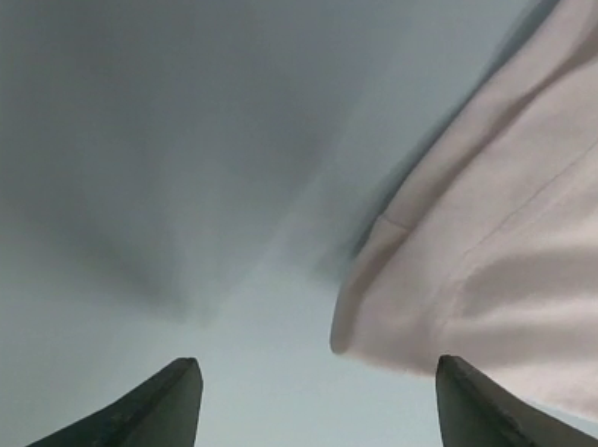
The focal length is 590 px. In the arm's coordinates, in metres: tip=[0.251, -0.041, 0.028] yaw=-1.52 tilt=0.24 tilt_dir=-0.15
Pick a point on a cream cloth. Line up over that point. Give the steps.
Cream cloth: pixel (592, 241)
Going straight down, the gripper lands at: (316, 297)
Gap right in the image: about 0.074 m
Gap up in the image: about 0.019 m
Image right, in the arm's axes = (cos(yaw), sin(yaw)) = (cos(-1.52), sin(-1.52)) = (0.051, -0.999)
Image up, in the arm's axes = (-sin(yaw), cos(yaw)) = (0.999, 0.051)
Move = gap right * image right + gap up * image up = 0.074 * (0.051, -0.999) + 0.019 * (0.999, 0.051) = (0.023, -0.073) m
Goal = tip + move = (0.251, -0.041) + (0.023, -0.073) = (0.274, -0.114) m
Distance to move = sqrt(0.023^2 + (-0.073)^2) = 0.077 m
Lined up before moving (within 0.02 m)? 0.077 >= 0.02, so no
